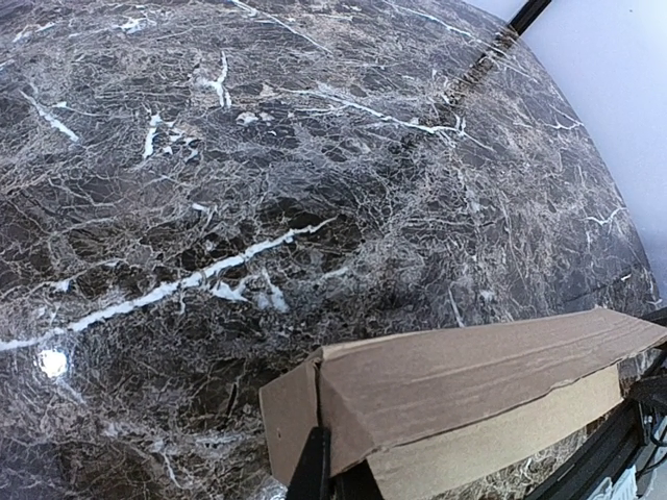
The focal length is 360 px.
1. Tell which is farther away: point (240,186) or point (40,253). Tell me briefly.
When point (240,186) and point (40,253) are compared by camera distance, the farther is point (240,186).
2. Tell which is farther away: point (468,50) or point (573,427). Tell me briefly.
When point (468,50) and point (573,427) are compared by camera distance, the farther is point (468,50).
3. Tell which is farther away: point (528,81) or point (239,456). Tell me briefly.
When point (528,81) and point (239,456) are compared by camera distance, the farther is point (528,81).
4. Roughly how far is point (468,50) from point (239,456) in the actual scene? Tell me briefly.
The segment joining point (468,50) and point (239,456) has a length of 542 mm.
